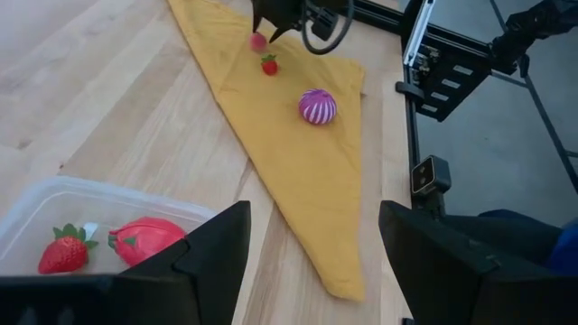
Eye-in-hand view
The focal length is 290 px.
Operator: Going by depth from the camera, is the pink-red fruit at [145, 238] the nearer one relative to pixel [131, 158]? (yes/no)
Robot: Yes.
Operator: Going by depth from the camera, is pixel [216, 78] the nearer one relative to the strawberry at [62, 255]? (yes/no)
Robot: No.
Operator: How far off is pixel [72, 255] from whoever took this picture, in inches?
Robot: 10 inches.
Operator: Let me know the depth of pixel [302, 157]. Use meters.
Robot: 0.40 meters.
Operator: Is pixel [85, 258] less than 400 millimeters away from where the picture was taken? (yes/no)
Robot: Yes.
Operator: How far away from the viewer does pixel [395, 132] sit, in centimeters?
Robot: 48 centimeters.
